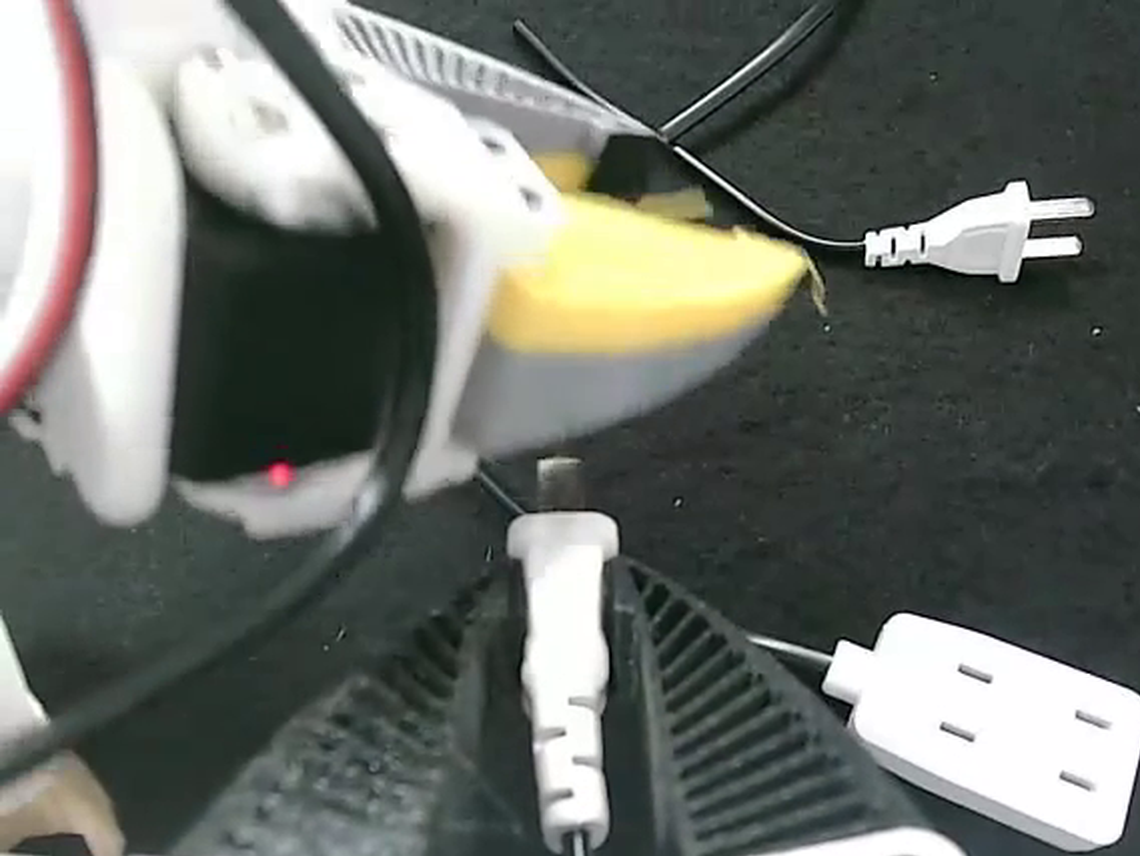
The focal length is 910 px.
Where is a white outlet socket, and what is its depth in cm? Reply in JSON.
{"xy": [992, 732], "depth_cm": 16.8}
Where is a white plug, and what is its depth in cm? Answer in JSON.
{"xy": [563, 672], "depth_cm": 11.5}
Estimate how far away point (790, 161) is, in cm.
25.2
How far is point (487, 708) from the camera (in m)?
0.105
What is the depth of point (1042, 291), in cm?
23.3
